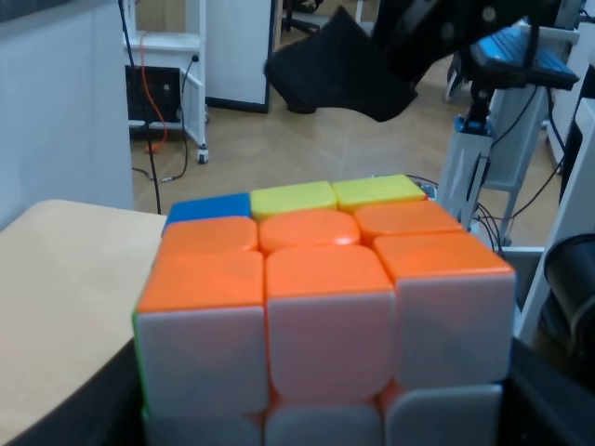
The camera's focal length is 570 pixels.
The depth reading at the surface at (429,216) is 3.9 in.
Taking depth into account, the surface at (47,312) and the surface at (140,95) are 88.2 in apart.
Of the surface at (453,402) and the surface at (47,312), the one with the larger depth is the surface at (47,312).
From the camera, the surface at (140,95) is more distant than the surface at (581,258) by 88.7 in.
